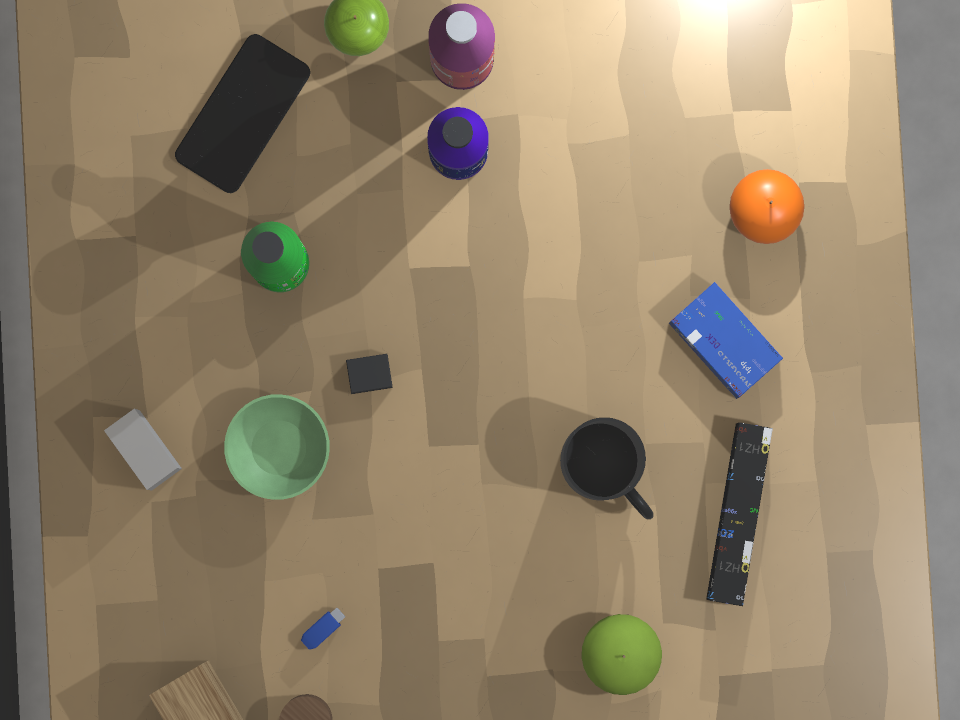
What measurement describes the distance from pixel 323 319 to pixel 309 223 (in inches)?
3.98

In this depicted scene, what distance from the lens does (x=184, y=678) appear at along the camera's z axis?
9.168 ft

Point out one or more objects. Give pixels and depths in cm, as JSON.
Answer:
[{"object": "phone", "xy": [242, 113], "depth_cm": 290.4}, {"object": "bottle", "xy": [275, 256], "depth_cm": 272.6}]

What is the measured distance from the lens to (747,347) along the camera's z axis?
2864 mm

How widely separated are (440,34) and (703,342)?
0.417 meters

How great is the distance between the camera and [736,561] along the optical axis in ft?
9.337

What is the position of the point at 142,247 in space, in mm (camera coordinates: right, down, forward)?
(-350, -117, 2904)

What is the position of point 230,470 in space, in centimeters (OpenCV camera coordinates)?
(-25.5, 11.3, 285.8)

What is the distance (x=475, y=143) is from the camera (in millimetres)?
2794

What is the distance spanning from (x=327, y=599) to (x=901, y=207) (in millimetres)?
720

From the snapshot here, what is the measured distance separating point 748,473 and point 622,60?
0.450 meters

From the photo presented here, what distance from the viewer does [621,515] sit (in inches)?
113.76

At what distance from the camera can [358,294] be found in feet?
9.520

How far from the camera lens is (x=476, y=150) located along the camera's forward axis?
2800mm

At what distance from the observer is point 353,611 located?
2883 mm
